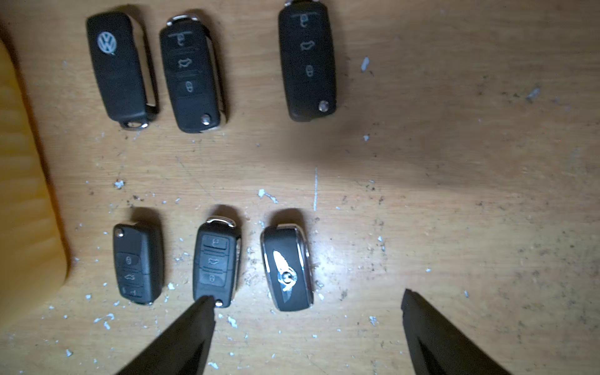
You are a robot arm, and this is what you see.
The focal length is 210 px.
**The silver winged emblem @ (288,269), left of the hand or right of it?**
Left

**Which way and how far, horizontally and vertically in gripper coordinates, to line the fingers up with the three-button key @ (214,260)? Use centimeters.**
6.7 centimeters to the left and 2.8 centimeters down

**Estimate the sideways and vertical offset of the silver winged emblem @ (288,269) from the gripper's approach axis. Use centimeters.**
1.2 centimeters to the left and 3.0 centimeters down

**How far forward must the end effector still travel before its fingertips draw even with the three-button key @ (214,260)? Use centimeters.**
Approximately 5.3 centimeters

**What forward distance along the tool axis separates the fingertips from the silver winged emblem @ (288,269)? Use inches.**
Approximately 1.9 inches

